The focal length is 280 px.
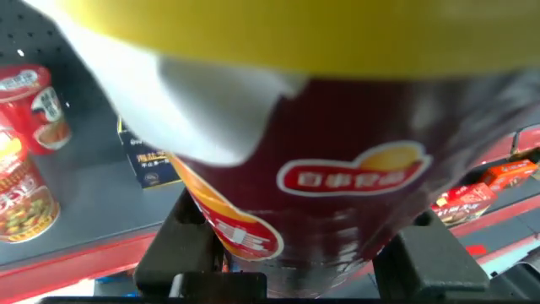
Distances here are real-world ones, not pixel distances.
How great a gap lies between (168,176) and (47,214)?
143 millimetres

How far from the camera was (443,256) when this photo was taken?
72mm

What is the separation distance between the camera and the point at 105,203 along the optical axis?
351 millimetres

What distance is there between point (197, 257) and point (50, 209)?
1.164 feet

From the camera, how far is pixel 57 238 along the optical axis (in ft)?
1.063

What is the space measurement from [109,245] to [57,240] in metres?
0.061

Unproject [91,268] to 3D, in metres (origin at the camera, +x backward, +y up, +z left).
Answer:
(-0.326, -0.135, 0.213)

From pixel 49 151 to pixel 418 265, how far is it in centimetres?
47.3

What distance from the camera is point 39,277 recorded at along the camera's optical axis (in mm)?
310

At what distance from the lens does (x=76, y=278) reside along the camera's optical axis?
0.323 metres

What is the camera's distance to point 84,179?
37.0 centimetres

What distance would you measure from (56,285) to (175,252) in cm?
35.1

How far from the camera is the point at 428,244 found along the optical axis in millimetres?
75

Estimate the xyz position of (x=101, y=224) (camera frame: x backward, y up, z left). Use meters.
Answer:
(-0.335, -0.084, 0.205)

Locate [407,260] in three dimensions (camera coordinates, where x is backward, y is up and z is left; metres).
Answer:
(-0.073, -0.028, -0.037)

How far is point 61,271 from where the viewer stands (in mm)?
315

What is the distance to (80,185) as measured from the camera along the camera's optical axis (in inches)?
14.34
